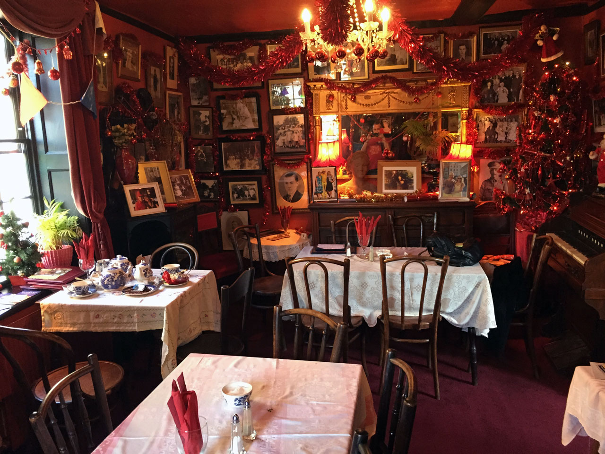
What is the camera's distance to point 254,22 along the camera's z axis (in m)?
5.23

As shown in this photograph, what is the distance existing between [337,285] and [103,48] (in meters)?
2.90

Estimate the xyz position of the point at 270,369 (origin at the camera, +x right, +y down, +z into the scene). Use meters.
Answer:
(-0.14, 0.63, 2.10)

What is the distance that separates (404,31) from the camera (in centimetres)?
429

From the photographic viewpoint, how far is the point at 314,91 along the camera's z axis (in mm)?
5680

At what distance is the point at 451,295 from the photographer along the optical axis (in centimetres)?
340

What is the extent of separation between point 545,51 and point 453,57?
3.07ft

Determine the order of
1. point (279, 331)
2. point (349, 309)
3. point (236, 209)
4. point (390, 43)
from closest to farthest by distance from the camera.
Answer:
point (279, 331) → point (349, 309) → point (390, 43) → point (236, 209)

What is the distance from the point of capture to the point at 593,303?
304cm

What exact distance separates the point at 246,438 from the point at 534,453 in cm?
195

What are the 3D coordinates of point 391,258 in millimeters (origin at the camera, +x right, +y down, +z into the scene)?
(588, 209, 3135)

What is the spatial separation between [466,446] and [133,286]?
2.28 m

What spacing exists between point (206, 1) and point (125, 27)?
35.0 inches

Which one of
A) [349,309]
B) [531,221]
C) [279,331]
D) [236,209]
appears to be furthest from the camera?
[236,209]

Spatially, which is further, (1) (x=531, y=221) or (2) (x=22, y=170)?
(1) (x=531, y=221)

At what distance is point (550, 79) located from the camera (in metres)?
4.71

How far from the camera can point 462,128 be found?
216 inches

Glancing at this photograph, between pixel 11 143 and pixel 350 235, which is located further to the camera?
pixel 350 235

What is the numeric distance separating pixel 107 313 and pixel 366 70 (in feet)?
13.3

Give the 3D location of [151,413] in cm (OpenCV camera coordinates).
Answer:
(-56, 70, 176)

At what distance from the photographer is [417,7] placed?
189 inches

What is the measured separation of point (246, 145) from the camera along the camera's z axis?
5973mm

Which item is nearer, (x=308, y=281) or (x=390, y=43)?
(x=308, y=281)
